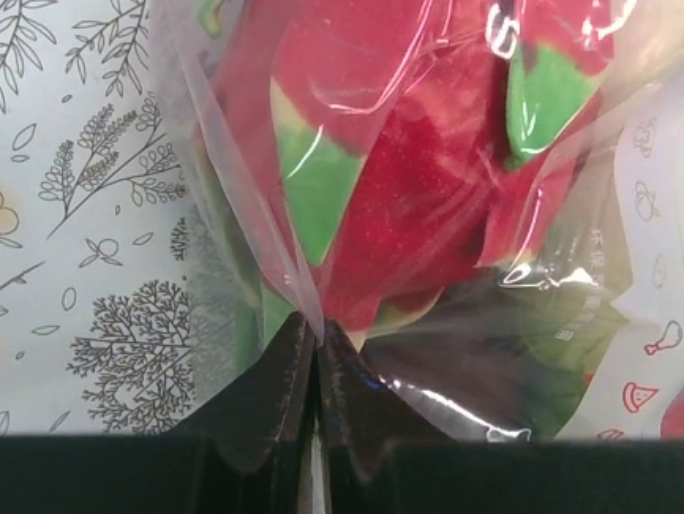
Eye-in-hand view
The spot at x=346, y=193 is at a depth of 130 mm.
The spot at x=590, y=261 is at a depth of 165 mm.
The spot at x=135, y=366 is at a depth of 201 mm.
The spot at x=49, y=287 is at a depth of 186 mm.
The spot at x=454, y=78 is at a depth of 130 mm.
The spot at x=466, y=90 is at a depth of 131 mm.
